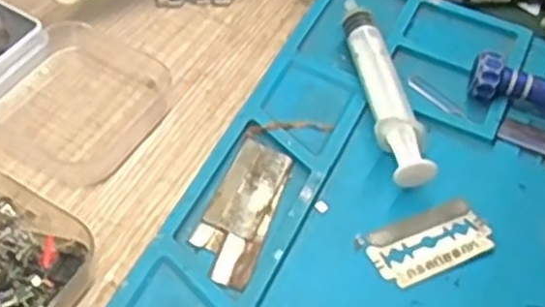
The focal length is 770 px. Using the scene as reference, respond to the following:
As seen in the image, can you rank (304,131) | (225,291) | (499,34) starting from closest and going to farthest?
(225,291) → (304,131) → (499,34)

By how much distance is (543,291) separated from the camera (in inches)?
10.41

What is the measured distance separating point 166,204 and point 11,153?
0.063 metres

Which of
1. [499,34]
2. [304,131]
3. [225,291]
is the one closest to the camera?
[225,291]

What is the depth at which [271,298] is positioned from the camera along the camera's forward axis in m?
0.252

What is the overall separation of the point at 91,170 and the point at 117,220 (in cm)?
2.3

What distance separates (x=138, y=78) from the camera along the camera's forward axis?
0.312 metres

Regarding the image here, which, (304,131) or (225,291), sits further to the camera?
(304,131)

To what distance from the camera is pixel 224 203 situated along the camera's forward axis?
0.889 feet

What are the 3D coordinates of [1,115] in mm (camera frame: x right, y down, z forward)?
(-107, -15, 296)

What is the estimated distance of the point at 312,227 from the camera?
271mm

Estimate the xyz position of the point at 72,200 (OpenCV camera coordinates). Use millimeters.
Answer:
(-72, 17, 273)

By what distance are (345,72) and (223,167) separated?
68 millimetres

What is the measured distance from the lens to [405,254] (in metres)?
0.267

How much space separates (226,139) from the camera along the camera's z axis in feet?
0.933

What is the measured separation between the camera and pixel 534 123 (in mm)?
311

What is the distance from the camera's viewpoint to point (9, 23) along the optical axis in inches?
12.75

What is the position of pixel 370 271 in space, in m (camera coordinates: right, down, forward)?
(0.031, 0.038, 0.262)

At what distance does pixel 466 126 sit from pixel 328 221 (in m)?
0.070

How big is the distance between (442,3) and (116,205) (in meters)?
0.171

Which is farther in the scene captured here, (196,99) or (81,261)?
(196,99)

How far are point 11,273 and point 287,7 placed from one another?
17.9 centimetres

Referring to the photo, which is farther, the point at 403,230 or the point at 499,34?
the point at 499,34
